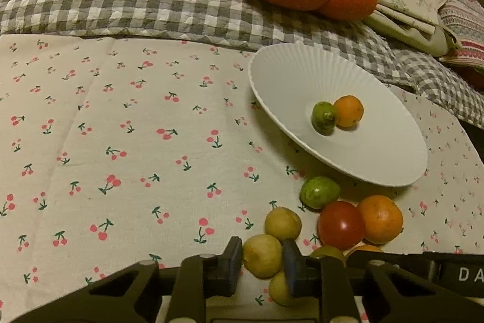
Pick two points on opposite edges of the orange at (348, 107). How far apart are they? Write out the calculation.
Real size ~ 3.3 cm
Edges: (346, 95), (352, 126)
Size in pixels = sqrt((352 - 346)**2 + (126 - 95)**2) = 32 px
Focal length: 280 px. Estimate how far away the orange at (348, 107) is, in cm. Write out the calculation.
Distance from the camera = focal length * real size / size in pixels = 280 * 3.3 / 32 = 28.9 cm
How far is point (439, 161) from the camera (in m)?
0.345
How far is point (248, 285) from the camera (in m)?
0.166
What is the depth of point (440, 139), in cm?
38.3
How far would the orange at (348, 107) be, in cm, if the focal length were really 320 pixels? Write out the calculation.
Distance from the camera = focal length * real size / size in pixels = 320 * 3.3 / 32 = 33.0 cm
